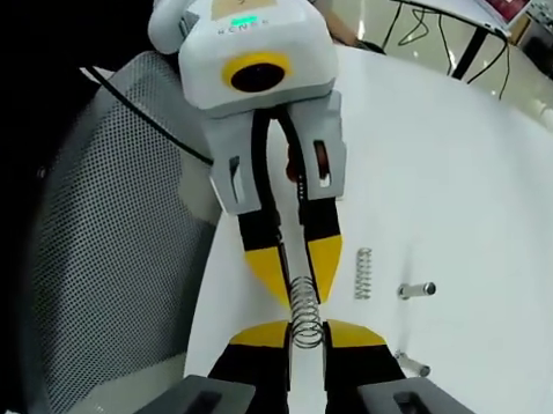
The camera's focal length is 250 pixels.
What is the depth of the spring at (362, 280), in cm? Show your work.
Actual span ≈ 5.3 cm
Edges: (362, 299), (364, 248)
Apparent span = √((364 − 362)² + (299 − 248)²) = 51 px
Distance from the camera = focal length × actual span ÷ apparent span = 250 × 5.3 ÷ 51 = 26.0 cm
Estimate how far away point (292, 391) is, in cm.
20.1
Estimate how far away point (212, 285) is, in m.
0.242
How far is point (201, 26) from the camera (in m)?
0.066
